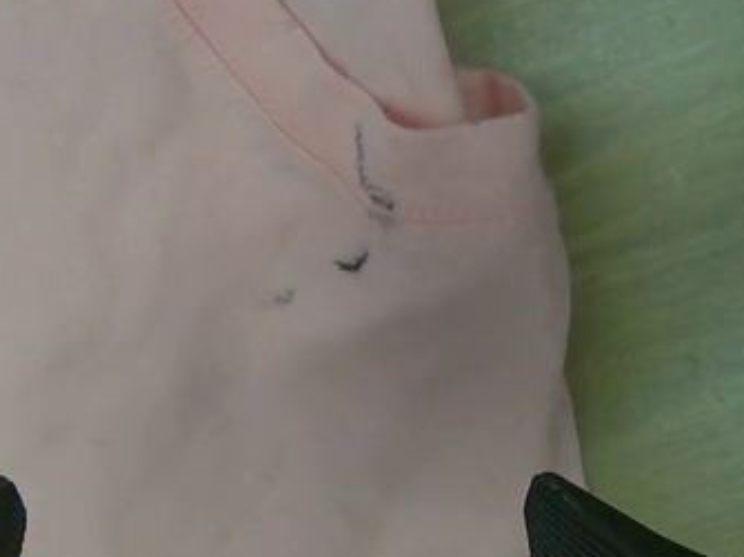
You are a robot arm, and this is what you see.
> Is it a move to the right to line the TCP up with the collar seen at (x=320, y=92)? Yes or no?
yes
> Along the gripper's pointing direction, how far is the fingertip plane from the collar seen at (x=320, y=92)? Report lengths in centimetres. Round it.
around 11 centimetres
